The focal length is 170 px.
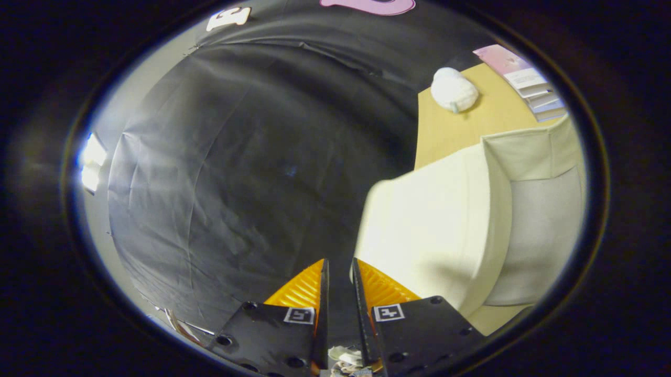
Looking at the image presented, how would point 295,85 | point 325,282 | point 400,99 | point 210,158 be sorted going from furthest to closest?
1. point 400,99
2. point 295,85
3. point 210,158
4. point 325,282

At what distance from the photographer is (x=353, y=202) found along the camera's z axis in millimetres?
581

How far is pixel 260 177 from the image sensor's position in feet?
1.579

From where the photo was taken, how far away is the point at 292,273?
1.632 feet

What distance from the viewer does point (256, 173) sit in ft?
1.567

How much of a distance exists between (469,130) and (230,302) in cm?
98.0

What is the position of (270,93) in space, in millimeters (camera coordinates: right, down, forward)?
(-255, -428, 493)

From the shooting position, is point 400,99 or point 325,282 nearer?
point 325,282

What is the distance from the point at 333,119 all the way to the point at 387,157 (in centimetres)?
26.0

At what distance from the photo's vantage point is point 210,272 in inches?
15.71

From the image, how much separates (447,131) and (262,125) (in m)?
0.579

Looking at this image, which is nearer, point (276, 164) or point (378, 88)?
point (276, 164)

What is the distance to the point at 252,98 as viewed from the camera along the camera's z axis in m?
0.470

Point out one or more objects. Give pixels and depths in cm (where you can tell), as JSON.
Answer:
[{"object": "storage box", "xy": [430, 230]}, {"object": "greyer panel", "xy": [545, 230]}, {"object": "pale wooden table", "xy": [461, 131], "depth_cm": 34.9}]

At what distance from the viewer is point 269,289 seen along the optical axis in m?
0.465

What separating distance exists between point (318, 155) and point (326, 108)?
22.0 centimetres

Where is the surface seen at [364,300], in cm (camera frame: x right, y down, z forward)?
(1.4, 6.9, 8.0)

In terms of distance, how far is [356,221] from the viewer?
58.3 centimetres
